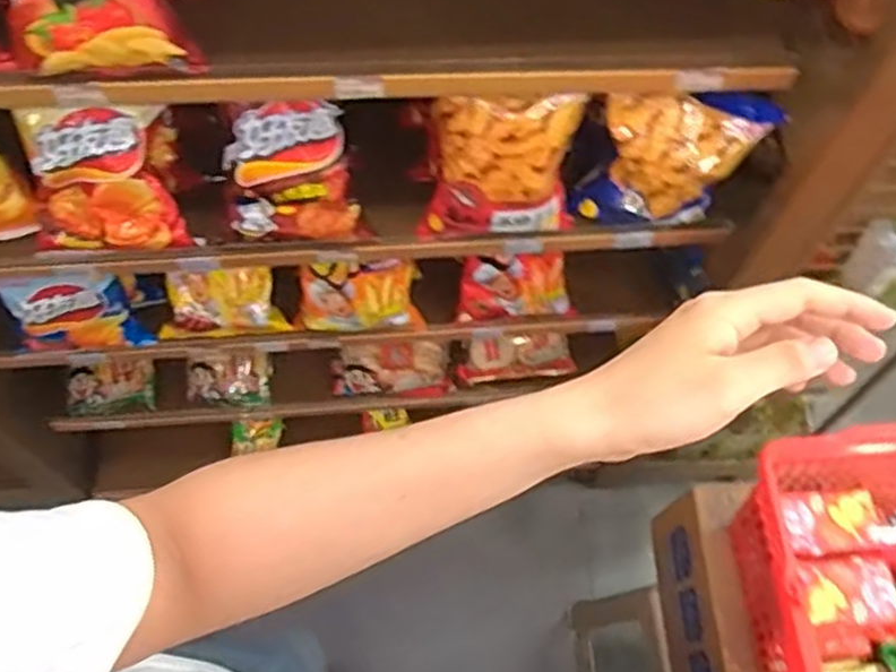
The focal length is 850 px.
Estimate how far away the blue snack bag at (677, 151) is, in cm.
85.9
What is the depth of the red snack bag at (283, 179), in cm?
86.2
